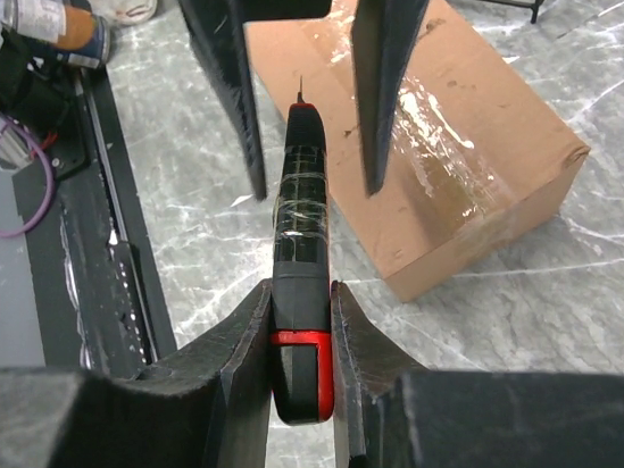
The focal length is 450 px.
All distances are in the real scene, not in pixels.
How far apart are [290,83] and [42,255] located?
37.4cm

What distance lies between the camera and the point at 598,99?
400mm

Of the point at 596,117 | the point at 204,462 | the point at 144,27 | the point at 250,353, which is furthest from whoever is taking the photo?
the point at 144,27

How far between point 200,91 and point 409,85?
0.978ft

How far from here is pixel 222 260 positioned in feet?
1.522

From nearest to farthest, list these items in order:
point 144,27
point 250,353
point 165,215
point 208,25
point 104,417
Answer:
point 104,417 → point 250,353 → point 208,25 → point 165,215 → point 144,27

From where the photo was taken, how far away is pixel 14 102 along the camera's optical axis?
526 mm

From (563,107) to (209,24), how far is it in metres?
0.381

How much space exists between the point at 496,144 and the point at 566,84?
0.561ft

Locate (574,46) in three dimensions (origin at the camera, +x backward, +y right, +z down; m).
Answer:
(-0.422, 0.252, -0.181)

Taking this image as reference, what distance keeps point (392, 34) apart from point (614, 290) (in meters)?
0.319

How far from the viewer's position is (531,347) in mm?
356

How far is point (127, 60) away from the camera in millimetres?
602

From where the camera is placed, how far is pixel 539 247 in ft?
1.236

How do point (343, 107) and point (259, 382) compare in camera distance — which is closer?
point (259, 382)

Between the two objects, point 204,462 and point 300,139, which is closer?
point 204,462

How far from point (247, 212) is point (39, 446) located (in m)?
0.441

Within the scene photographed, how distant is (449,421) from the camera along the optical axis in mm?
37

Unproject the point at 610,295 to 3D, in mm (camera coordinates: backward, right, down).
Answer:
(-350, 239, 50)

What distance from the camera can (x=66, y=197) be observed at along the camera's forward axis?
21.81 inches

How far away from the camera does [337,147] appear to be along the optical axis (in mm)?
344

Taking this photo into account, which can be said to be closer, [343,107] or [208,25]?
[208,25]

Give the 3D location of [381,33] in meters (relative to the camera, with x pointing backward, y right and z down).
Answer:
(-0.144, 0.022, -0.065)
